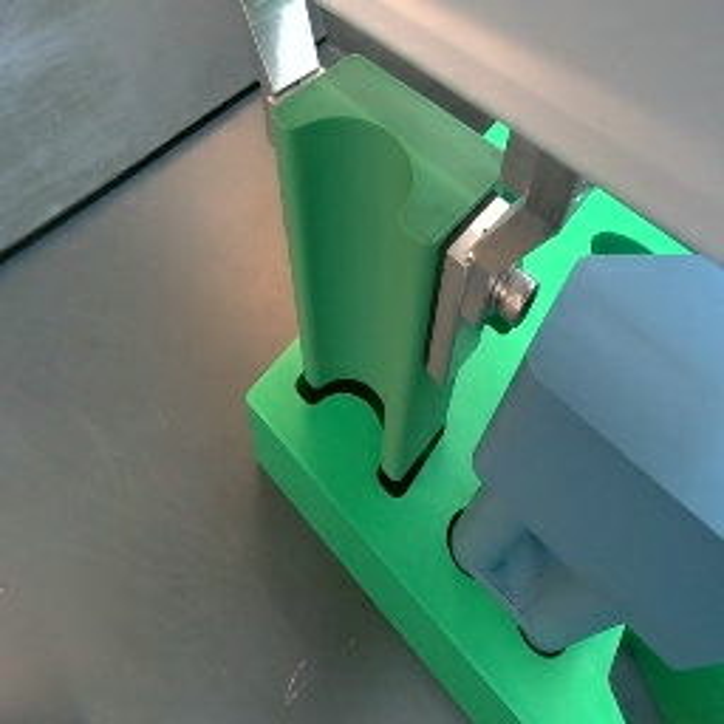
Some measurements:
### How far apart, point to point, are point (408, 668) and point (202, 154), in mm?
approximately 301 mm

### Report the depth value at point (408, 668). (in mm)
approximately 201 mm

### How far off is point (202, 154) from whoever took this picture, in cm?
approximately 34.0 cm

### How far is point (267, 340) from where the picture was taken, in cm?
approximately 27.1 cm

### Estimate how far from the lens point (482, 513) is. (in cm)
approximately 14.6 cm

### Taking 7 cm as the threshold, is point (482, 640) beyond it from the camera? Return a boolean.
true

